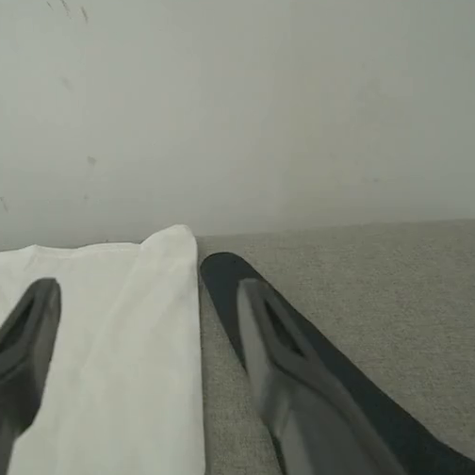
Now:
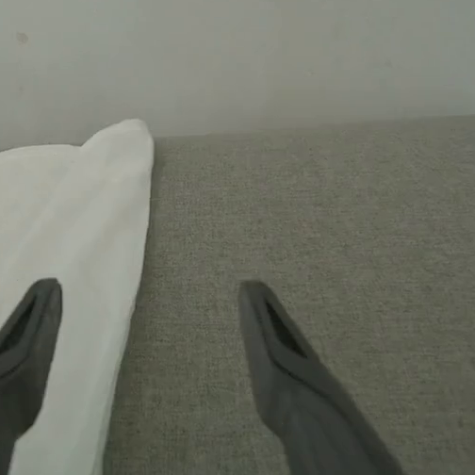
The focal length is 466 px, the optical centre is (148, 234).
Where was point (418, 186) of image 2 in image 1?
[394, 276]
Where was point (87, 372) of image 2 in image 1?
[163, 398]
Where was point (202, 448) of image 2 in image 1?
[242, 443]
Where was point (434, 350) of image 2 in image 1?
[396, 386]
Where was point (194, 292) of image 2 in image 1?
[232, 348]
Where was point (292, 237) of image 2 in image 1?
[300, 312]
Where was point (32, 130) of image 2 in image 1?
[93, 228]
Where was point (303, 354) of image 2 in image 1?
on the gripper
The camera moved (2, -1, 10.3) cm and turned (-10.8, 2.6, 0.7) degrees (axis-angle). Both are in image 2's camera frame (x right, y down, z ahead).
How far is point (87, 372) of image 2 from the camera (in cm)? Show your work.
Same point in image 1: (163, 398)
Lens distortion: small
With the camera's turn undone = (163, 398) rotated by (10.8, -2.6, -0.7) degrees = (143, 304)
Shift in y = 304 − 372 = -68 px
Pixels from centre = 304 − 234 = 70 px
Depth = (focal length × move down − pixels from centre × move ahead) / shift = (466 × (-1) − 70 × 10.3) / (-68) = (-466 − 721) / (-68) = -1187 / (-68) = 17.5 cm
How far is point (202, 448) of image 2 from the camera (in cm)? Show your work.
Same point in image 1: (242, 443)
Lens distortion: small
With the camera's turn undone = (242, 443) rotated by (10.8, -2.6, -0.7) degrees = (217, 343)
Shift in y = 343 − 448 = -105 px
Pixels from centre = 343 − 234 = 109 px
Depth = (focal length × move down − pixels from centre × move ahead) / shift = (466 × (-1) − 109 × 10.3) / (-105) = (-466 − 1122.7) / (-105) = -1588.7 / (-105) = 15.1 cm
